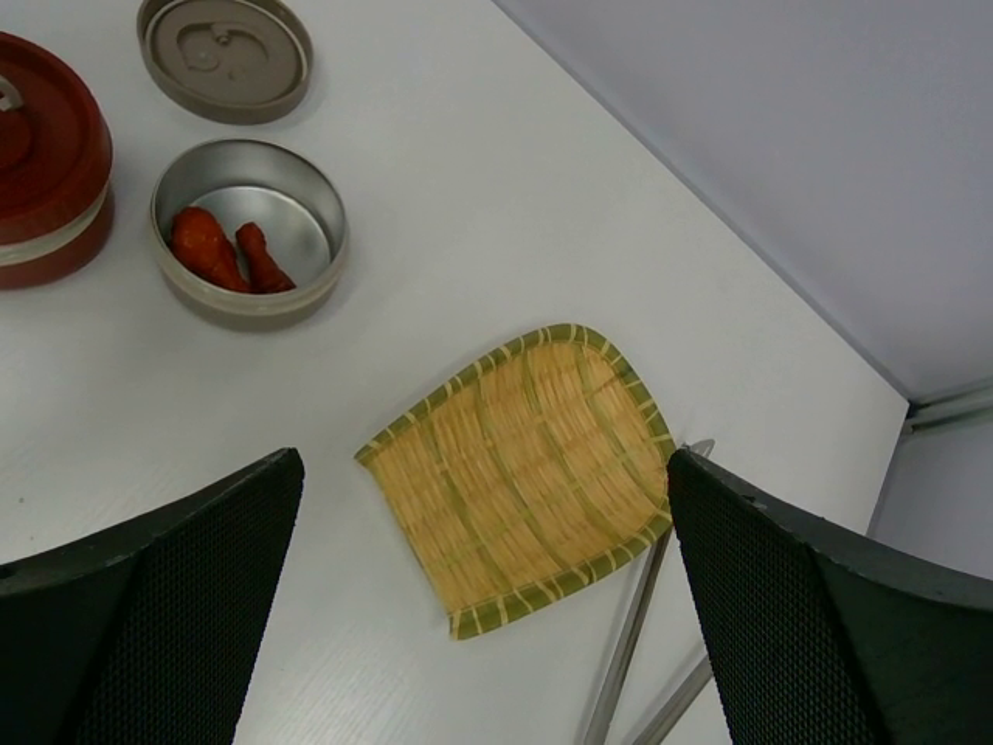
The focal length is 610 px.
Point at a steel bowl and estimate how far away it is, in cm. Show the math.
Pixel: (242, 179)
Edges: (249, 140), (249, 328)
Size in the image = 328 - 140 = 188 px
Physical size ≈ 11.9 cm
Depth = focal length * physical size / size in the image = 610 * 11.9 / 188 = 38.6 cm
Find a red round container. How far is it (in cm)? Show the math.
Pixel: (56, 200)
Edges: (56, 58), (56, 278)
Size in the image = 278 - 58 = 220 px
Physical size ≈ 11.7 cm
Depth = focal length * physical size / size in the image = 610 * 11.7 / 220 = 32.4 cm
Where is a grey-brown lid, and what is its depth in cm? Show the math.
Pixel: (233, 61)
Edges: (145, 62), (311, 62)
Size in the image = 311 - 145 = 166 px
Physical size ≈ 11.3 cm
Depth = focal length * physical size / size in the image = 610 * 11.3 / 166 = 41.5 cm
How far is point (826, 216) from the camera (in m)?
0.555
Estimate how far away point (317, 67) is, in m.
0.472
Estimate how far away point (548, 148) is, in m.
0.537
